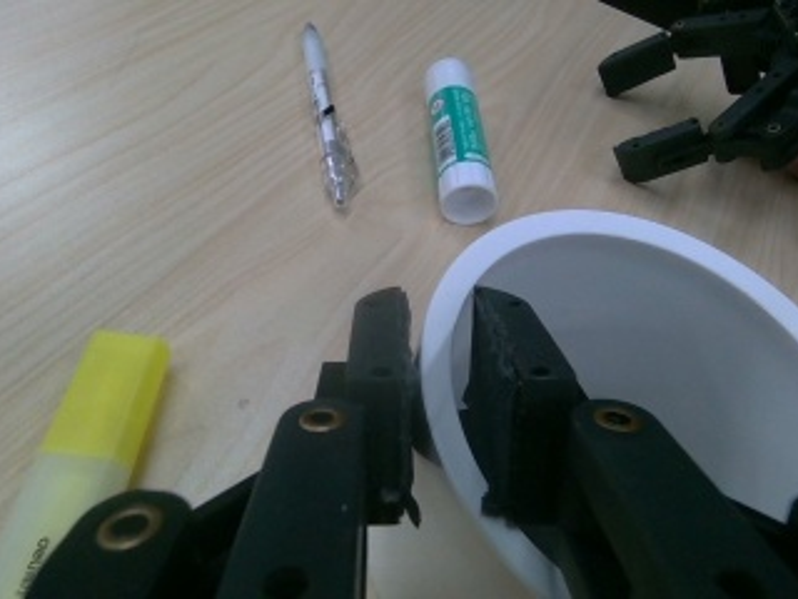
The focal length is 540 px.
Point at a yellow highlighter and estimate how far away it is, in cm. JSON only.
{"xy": [91, 445], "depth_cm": 14.9}
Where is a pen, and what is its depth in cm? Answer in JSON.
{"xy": [337, 158], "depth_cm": 24.7}
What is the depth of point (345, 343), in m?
0.20
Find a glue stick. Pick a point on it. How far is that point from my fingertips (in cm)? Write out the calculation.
Where the fingertips would meet: pixel (433, 335), depth ≈ 11.4 cm
Glue stick: pixel (465, 180), depth ≈ 23.2 cm
Ahead = object depth − fingertip depth = 23.2 − 11.4 = 11.8 cm
Right of the fingertips ≈ 2.4 cm
Down from the fingertips ≈ -5.8 cm
Distance = √(ahead² + right² + down²) = √(11.8² + 2.4² + (-5.8)²) = 13.4 cm
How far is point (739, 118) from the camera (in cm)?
24.5
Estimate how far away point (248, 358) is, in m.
0.19
